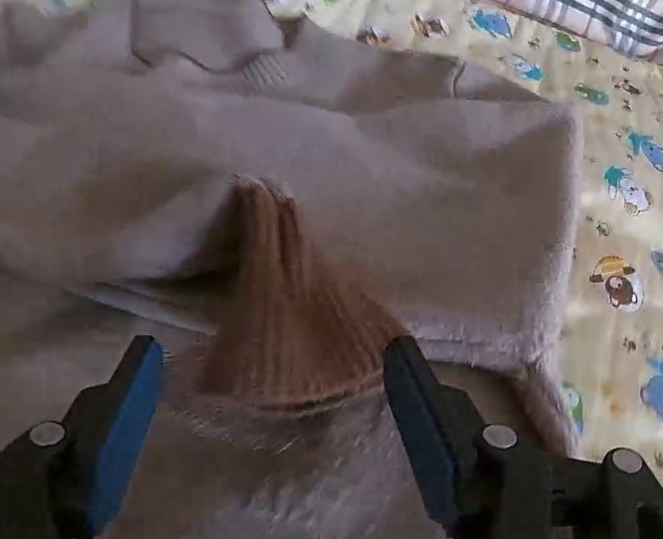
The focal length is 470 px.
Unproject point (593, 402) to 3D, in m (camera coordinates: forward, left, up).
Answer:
(0.170, -0.112, -0.058)

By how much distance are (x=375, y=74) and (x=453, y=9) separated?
124 millimetres

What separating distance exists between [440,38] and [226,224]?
0.256m

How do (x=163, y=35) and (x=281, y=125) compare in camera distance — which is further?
(x=163, y=35)

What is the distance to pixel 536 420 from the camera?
0.490 ft

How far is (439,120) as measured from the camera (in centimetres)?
24.0

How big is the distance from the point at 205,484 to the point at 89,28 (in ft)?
0.969

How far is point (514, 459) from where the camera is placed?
0.074 metres

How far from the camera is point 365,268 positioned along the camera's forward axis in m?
0.196

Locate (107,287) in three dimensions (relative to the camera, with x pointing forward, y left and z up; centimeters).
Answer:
(17.5, 9.1, -0.9)

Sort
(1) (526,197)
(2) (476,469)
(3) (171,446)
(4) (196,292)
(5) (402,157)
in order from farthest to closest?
1. (5) (402,157)
2. (1) (526,197)
3. (4) (196,292)
4. (3) (171,446)
5. (2) (476,469)

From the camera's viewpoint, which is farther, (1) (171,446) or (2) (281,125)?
(2) (281,125)

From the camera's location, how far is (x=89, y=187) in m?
0.169

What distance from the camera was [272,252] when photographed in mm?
150

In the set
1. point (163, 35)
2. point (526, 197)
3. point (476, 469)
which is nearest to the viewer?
point (476, 469)

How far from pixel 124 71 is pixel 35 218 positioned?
0.148 m

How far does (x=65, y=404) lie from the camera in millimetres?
152

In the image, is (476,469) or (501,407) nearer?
(476,469)

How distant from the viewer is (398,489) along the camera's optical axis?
13.9 cm

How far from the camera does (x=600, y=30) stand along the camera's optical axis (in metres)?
0.325

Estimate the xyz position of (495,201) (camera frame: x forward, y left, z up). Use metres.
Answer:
(0.214, -0.080, 0.031)

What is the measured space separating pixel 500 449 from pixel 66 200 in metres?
0.174

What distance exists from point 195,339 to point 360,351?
0.072 m
